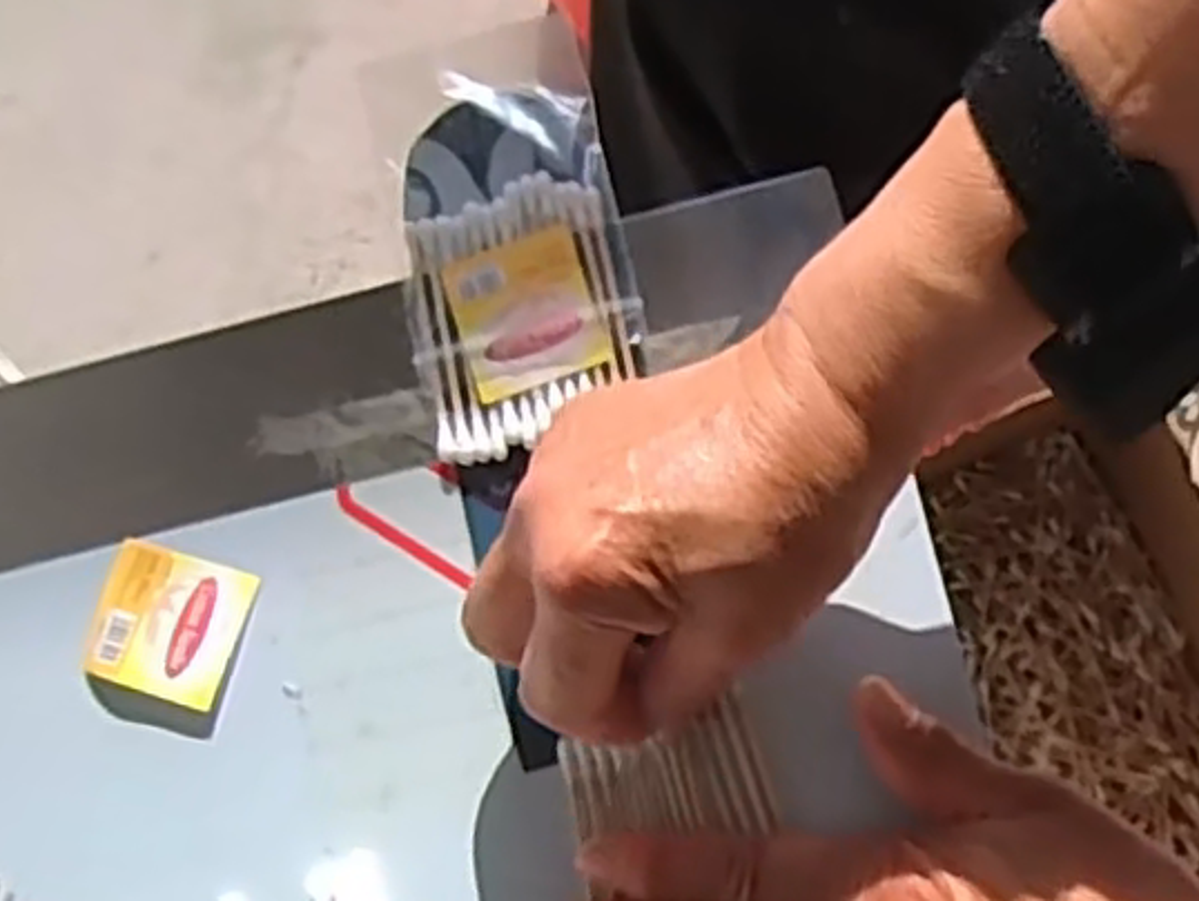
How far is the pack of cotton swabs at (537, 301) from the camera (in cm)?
38.3
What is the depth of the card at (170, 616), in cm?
37.6
